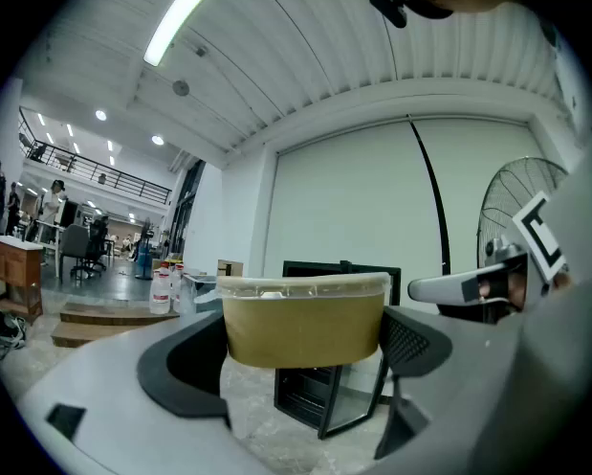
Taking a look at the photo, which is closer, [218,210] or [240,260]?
[240,260]

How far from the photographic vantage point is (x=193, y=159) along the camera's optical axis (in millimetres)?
4197

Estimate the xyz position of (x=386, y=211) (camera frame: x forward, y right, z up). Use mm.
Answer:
(1068, 753, 221)

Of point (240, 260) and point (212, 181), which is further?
point (212, 181)

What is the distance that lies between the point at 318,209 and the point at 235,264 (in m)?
1.106

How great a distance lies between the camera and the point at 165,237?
395.2 cm

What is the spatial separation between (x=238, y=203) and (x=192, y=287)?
46.20 inches

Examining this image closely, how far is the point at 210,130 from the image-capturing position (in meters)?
1.760

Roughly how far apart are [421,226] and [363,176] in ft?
2.214

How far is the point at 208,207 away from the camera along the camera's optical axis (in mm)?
2364

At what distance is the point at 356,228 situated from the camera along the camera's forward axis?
46.74 inches

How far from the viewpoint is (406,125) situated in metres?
1.044

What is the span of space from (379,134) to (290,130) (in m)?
1.065

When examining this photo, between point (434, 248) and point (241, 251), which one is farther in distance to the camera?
point (241, 251)

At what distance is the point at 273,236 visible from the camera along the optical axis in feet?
5.501

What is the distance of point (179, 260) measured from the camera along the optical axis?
8.766ft

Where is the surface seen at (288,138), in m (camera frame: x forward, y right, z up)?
(1.687, -0.108, 1.305)
